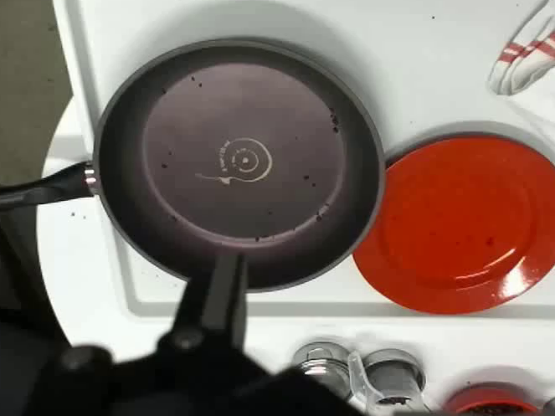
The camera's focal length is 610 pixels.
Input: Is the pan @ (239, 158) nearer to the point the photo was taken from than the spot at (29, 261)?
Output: yes
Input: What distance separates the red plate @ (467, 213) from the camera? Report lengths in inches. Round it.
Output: 29
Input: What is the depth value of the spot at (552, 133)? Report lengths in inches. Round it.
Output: 26
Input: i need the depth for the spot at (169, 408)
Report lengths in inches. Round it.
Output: 4
